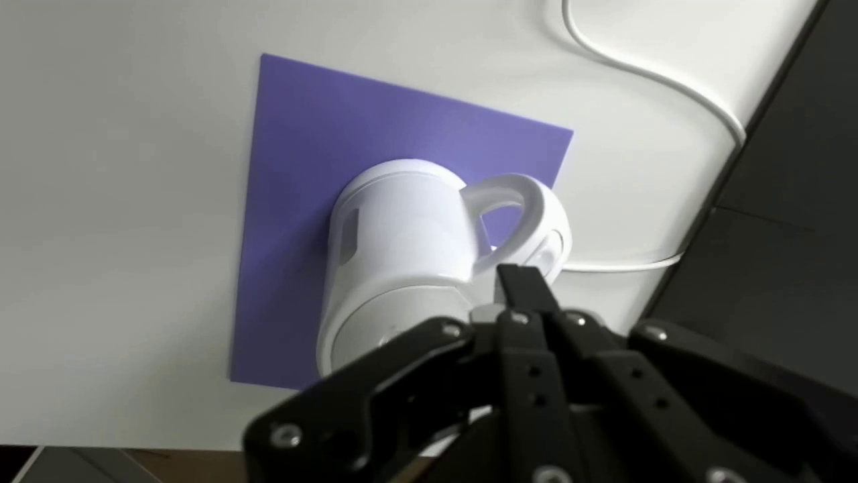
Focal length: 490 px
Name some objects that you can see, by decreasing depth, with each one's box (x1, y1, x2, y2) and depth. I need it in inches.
purple square mat: [231, 54, 572, 389]; 15.8 in
white electric kettle: [317, 160, 572, 376]; 11.5 in

